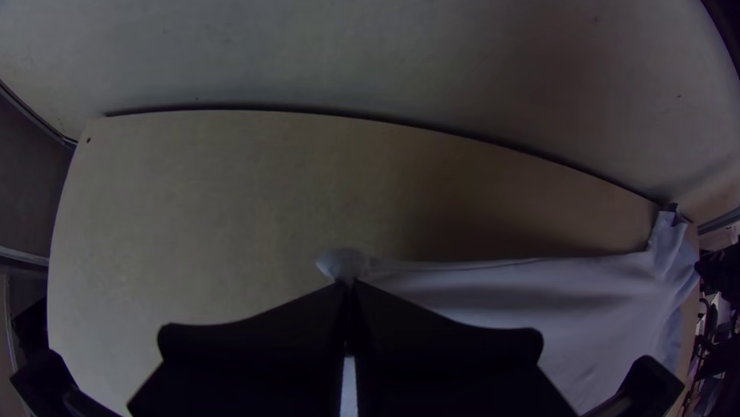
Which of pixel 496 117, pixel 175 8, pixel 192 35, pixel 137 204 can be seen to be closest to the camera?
pixel 175 8

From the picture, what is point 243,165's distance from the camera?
18.1cm

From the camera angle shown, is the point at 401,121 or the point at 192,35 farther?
the point at 401,121

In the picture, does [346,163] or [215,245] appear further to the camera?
[346,163]

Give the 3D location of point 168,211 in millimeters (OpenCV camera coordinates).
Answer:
(-147, 1, 164)

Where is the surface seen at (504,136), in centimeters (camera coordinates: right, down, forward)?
(12.4, -6.6, 22.6)

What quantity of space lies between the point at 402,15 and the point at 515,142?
16.3 cm

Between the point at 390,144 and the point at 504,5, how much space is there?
0.13 m

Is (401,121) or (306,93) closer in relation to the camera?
(306,93)

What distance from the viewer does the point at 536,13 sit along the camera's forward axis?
0.354 ft

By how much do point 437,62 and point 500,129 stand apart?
9.4 centimetres

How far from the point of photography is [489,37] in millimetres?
135

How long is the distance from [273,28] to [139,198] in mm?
164

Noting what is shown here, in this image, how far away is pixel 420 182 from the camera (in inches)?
7.74

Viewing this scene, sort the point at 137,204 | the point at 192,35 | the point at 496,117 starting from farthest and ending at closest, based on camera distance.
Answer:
the point at 496,117, the point at 137,204, the point at 192,35

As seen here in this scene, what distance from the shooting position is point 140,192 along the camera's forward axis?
163mm

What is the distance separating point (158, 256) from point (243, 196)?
0.08 m

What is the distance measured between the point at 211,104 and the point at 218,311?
0.18 metres

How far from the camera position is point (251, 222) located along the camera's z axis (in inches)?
6.75

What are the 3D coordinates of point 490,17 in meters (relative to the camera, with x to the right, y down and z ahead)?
(0.073, -0.111, 0.121)

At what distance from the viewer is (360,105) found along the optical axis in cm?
21.5

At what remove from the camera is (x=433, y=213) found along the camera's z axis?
0.19 meters

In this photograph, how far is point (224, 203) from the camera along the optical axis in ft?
0.56
